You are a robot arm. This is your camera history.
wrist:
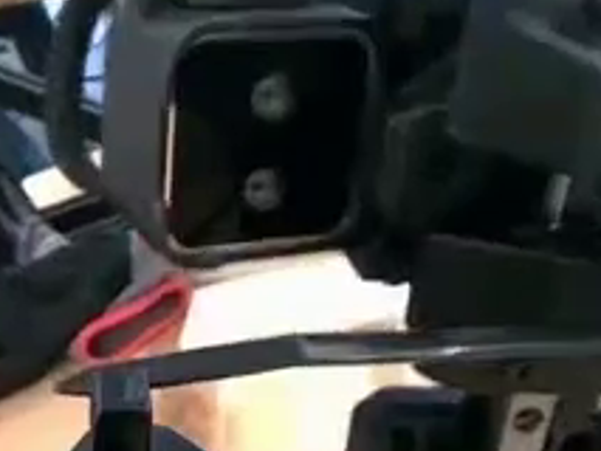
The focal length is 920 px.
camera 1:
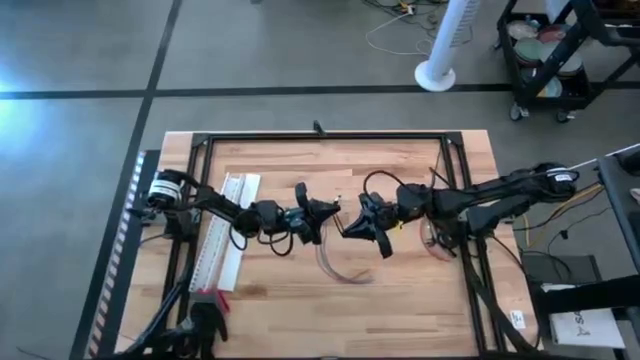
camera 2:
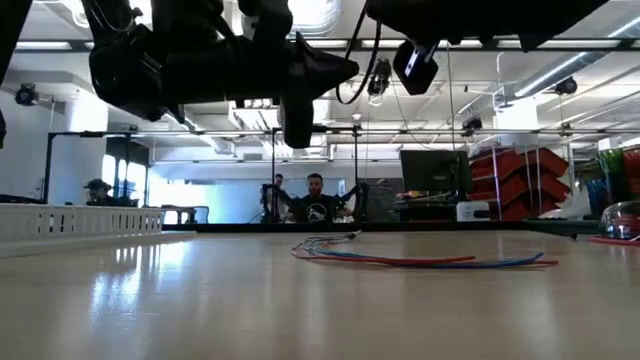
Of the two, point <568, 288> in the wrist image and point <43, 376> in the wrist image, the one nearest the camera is point <568, 288> in the wrist image.
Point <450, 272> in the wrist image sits 0.172 meters from the camera.
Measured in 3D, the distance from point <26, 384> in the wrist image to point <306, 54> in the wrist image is 0.421 meters.
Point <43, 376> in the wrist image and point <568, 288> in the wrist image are 0.444 meters apart.
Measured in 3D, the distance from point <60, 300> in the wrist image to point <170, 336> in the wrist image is 0.079 meters.
